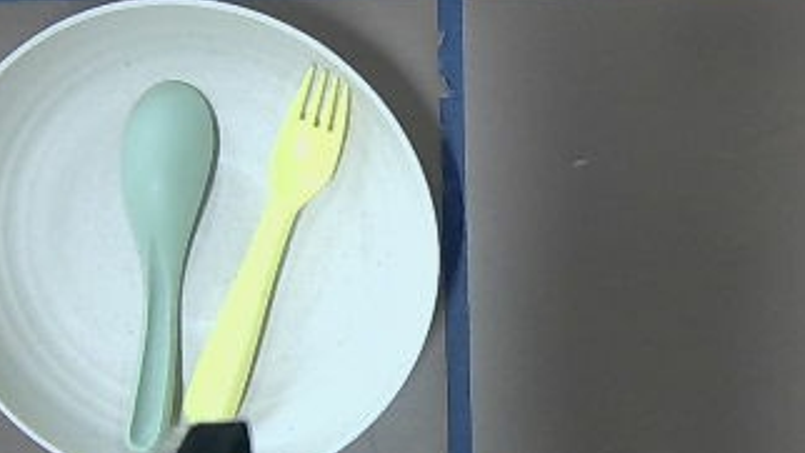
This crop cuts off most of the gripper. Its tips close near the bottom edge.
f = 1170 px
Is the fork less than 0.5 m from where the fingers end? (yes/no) Yes
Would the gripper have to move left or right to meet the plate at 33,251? left
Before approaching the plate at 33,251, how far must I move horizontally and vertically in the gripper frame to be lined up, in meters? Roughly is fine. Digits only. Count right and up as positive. (-0.21, -0.06)
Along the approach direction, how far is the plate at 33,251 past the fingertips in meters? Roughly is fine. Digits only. 0.30
